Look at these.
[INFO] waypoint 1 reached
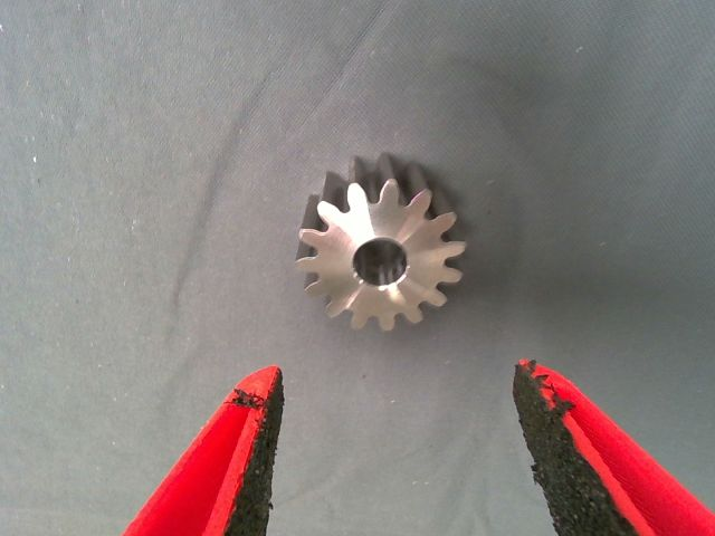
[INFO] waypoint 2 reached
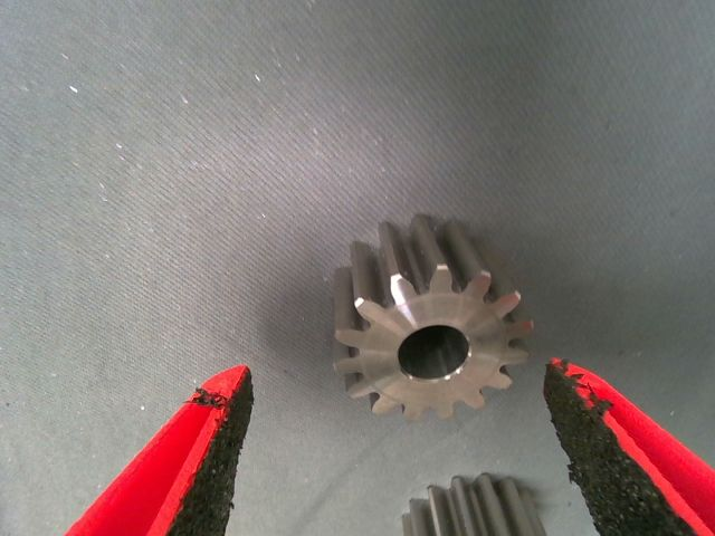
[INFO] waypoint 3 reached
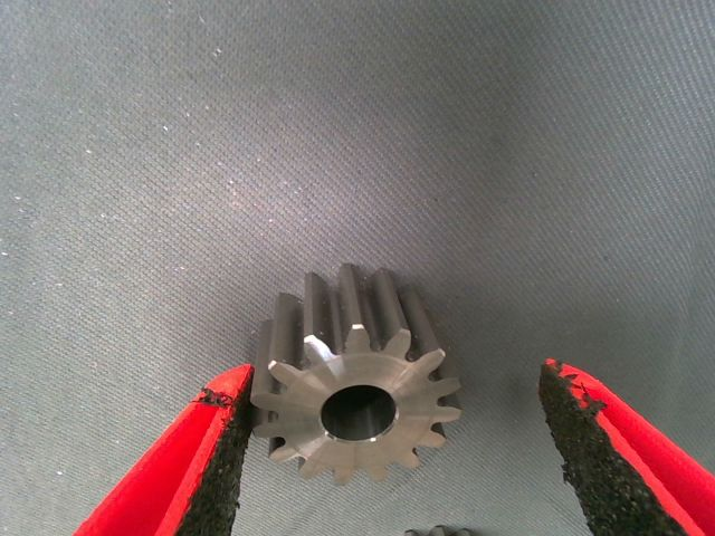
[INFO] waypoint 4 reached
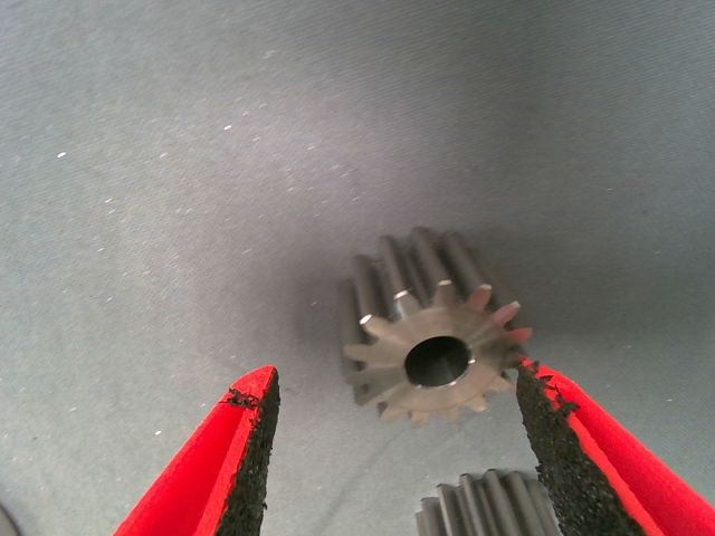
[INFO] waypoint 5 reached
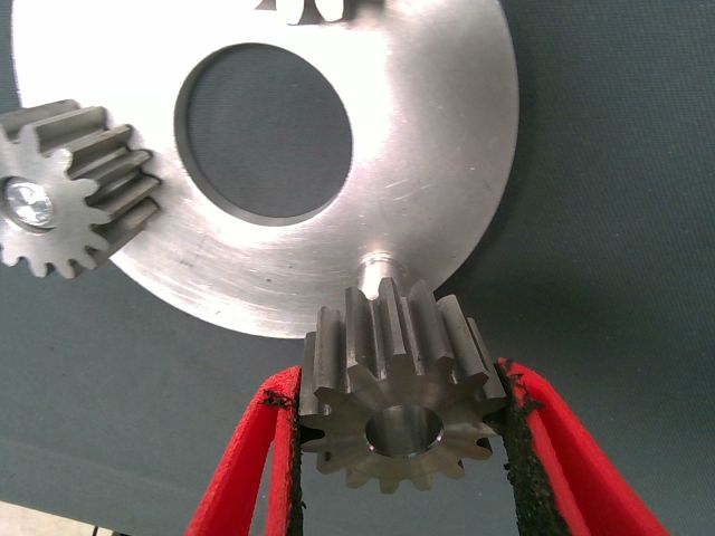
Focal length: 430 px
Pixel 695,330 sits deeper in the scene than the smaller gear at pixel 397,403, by seven centimetres.
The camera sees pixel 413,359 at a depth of eight centimetres.
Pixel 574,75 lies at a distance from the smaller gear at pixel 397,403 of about ten centimetres.
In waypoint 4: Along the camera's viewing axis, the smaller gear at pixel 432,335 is nine centimetres out.
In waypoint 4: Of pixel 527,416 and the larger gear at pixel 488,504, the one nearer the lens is pixel 527,416.
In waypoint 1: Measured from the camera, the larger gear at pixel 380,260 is fourteen centimetres away.
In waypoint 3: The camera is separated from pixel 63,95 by eight centimetres.
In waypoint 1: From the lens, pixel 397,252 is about fourteen centimetres away.
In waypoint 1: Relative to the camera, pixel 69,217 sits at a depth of fifteen centimetres.
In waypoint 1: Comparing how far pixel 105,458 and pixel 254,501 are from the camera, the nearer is pixel 254,501.
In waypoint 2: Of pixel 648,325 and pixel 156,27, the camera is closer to pixel 156,27.
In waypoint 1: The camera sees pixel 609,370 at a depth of nineteen centimetres.
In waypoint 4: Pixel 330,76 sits nine centimetres from the camera.
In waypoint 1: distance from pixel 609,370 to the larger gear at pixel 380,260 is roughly thirteen centimetres
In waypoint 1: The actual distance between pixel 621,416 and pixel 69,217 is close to twenty-five centimetres.
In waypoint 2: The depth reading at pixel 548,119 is nine centimetres.
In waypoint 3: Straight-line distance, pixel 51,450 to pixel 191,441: seven centimetres.
